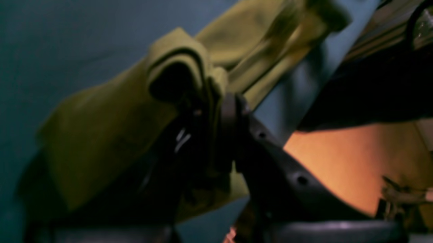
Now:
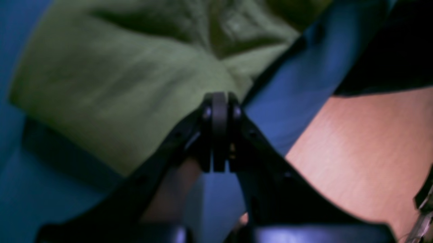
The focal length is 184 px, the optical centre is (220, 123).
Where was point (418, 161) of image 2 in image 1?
[366, 194]
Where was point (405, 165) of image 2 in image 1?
[356, 197]
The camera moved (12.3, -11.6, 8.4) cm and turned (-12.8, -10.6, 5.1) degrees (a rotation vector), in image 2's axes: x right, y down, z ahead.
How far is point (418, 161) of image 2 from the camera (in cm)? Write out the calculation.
Match in image 1: (366, 194)
Lens distortion: too large to triangulate
Depth ≈ 120.0 cm
